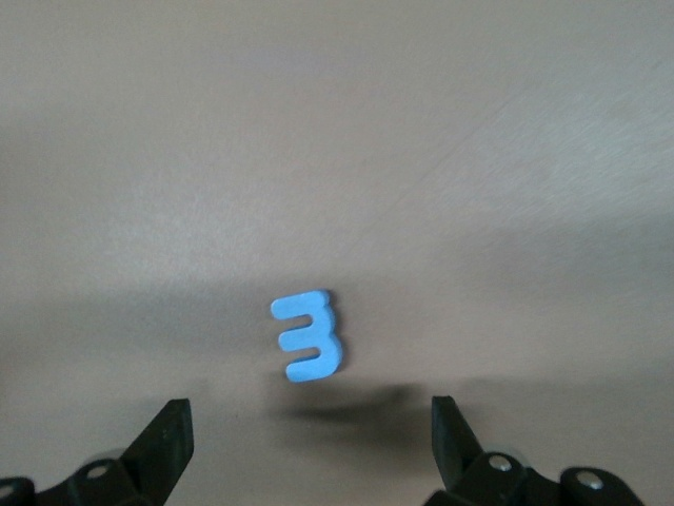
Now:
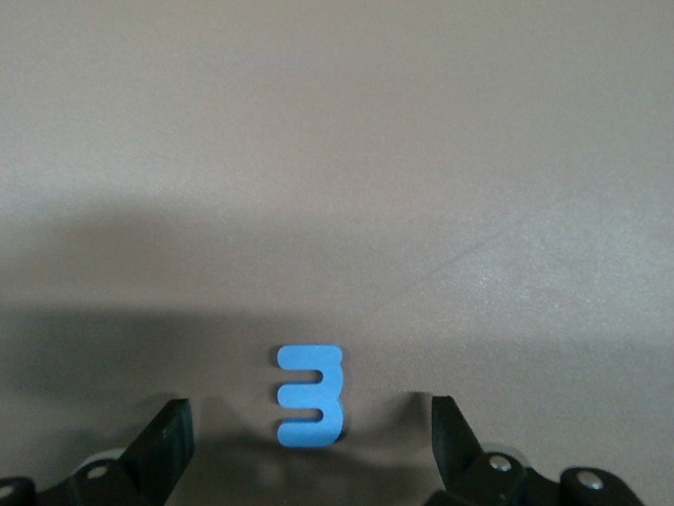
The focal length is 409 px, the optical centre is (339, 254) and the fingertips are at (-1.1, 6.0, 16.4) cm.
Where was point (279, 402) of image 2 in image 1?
[281, 348]
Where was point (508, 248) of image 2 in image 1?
[463, 163]
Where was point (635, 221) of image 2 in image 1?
[590, 103]
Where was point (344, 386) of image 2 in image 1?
[334, 323]
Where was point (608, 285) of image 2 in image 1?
[568, 177]
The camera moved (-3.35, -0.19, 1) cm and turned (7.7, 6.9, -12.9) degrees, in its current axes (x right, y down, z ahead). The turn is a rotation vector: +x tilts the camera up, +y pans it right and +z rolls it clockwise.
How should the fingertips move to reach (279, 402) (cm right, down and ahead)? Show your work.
In image 1: (281, 348)
Lens distortion: small
Without the rotation = (281, 348) rotated by (-7.7, -6.9, 12.9) degrees = (199, 389)
Shift in x = 199 - 279 = -80 px
Pixels from centre = 199 - 339 = -140 px
Depth = (focal length * move right - pixels from centre * move ahead) / shift = (409 * (-3.35) - (-140) * 1) / (-80) = (-1370.15 - (-140)) / (-80) = -1230.15 / (-80) = 15.4 cm
Right of the camera = (x - centre x) * depth / focal length = (279 - 339) * 15.4 / 409 = -2.3 cm
Down from the camera = (y - centre y) * depth / focal length = (402 - 254) * 15.4 / 409 = 5.6 cm
Offset = (right, down, depth) - fingertips = (-2.3, 5.6, 15.4) - (-1.1, 6.0, 16.4) = (-1.2, -0.4, -1.0) cm
Is that point where the fingertips would close? yes
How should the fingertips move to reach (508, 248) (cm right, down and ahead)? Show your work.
In image 1: (463, 163)
Lens distortion: small
Without the rotation = (463, 163) rotated by (-7.7, -6.9, 12.9) degrees = (420, 244)
Shift in x = 420 - 508 = -88 px
Pixels from centre = 420 - 339 = 81 px
Depth = (focal length * move right - pixels from centre * move ahead) / shift = (409 * (-3.35) - 81 * 1) / (-88) = (-1370.15 - 81) / (-88) = -1451.15 / (-88) = 16.5 cm
Right of the camera = (x - centre x) * depth / focal length = (508 - 339) * 16.5 / 409 = 6.8 cm
Down from the camera = (y - centre y) * depth / focal length = (248 - 254) * 16.5 / 409 = -0.2 cm
Offset = (right, down, depth) - fingertips = (6.8, -0.2, 16.5) - (-1.1, 6.0, 16.4) = (7.9, -6.2, 0.1) cm
Is that point where the fingertips would close? no
